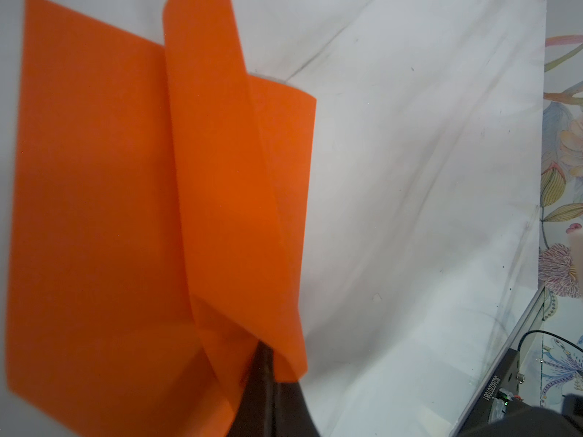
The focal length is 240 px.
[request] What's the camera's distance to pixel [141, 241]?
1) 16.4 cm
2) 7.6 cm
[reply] 2
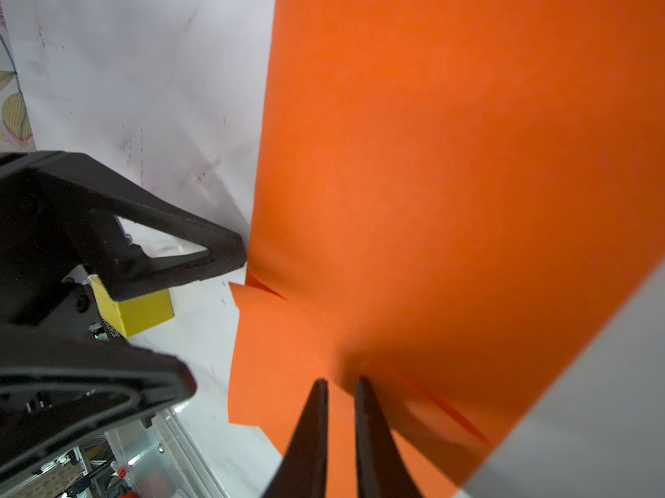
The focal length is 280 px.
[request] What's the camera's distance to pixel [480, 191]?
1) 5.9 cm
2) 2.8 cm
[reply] 1
